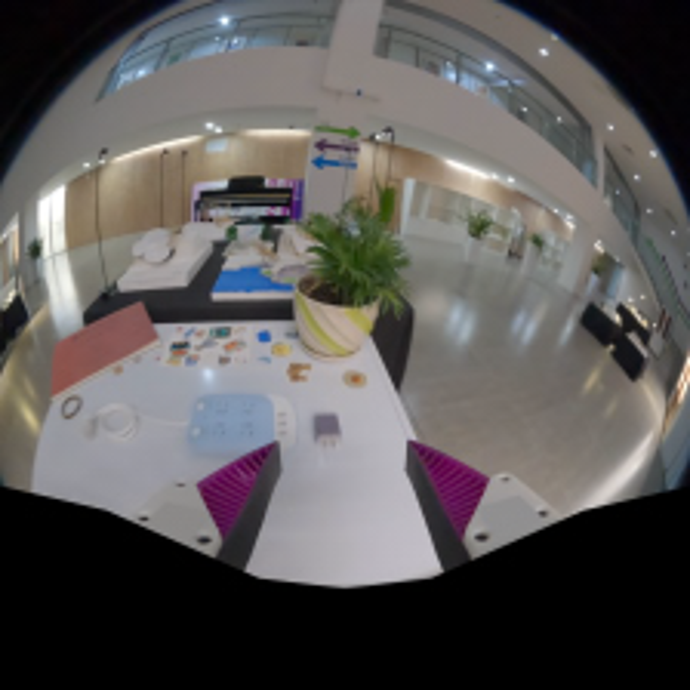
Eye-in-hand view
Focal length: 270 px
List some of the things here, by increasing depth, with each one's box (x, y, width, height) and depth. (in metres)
potted green plant: [376, 182, 21, 46], 0.460 m
potted green plant: [296, 197, 114, 163], 0.479 m
round wooden coaster: [342, 370, 25, 18], 0.552 m
yellow sticker: [271, 342, 22, 15], 0.600 m
black bench: [83, 243, 330, 148], 0.911 m
directional arrow sign: [311, 154, 46, 15], 2.806 m
potted green plant: [459, 209, 37, 53], 4.152 m
potted green plant: [524, 231, 21, 43], 4.728 m

